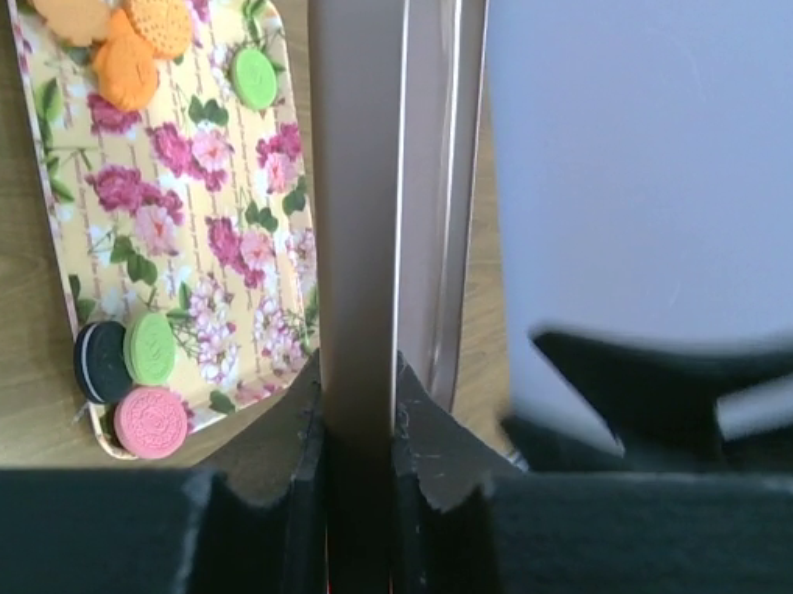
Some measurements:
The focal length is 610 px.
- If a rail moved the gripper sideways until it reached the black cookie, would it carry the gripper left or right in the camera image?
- left
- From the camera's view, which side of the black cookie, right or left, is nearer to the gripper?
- right
